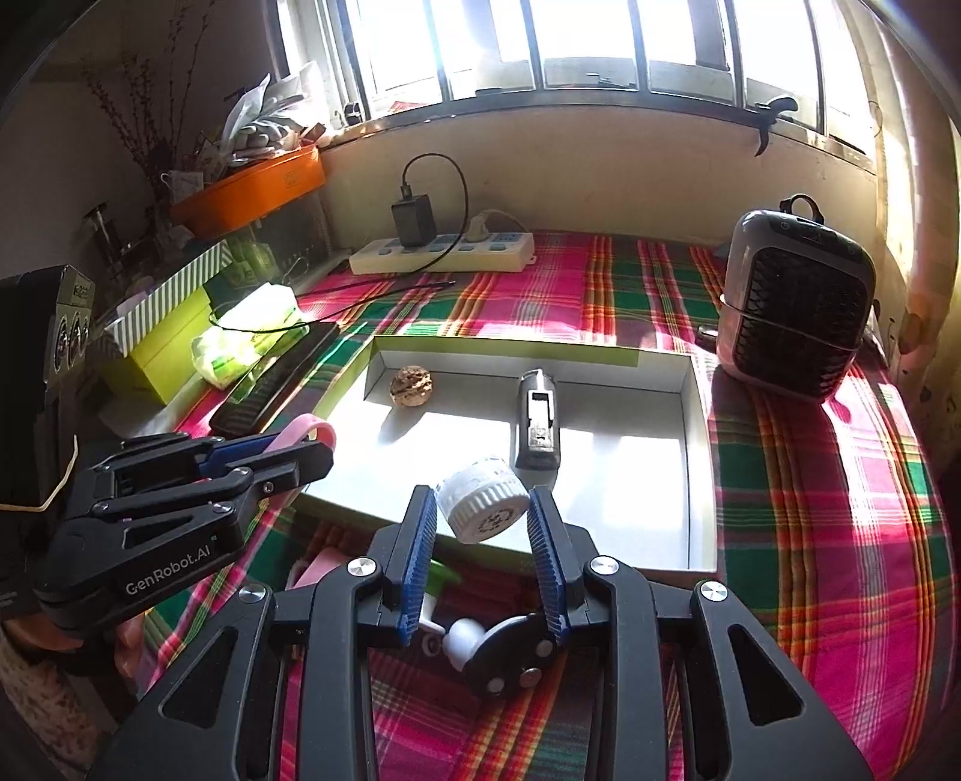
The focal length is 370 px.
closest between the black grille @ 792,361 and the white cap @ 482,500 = the white cap
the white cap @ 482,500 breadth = 2.6 centimetres
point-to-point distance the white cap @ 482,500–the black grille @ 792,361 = 24.2 centimetres
